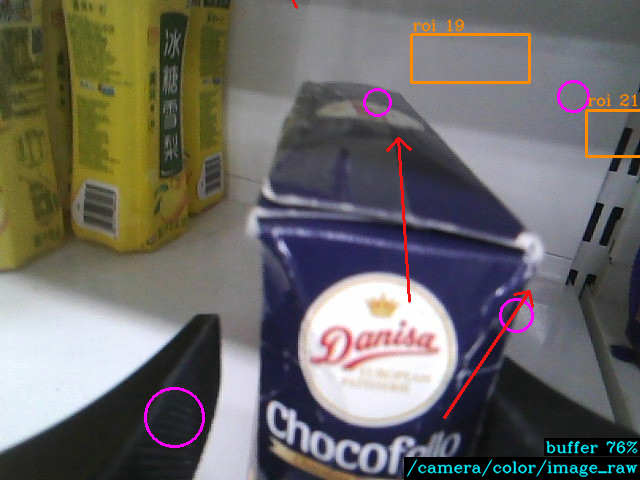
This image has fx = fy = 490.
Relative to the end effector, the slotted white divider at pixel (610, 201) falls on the right.
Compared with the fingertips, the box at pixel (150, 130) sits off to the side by 9.4 cm to the left.
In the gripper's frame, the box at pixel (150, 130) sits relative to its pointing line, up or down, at 2.0 cm up.
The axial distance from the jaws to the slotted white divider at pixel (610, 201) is 19.9 cm.
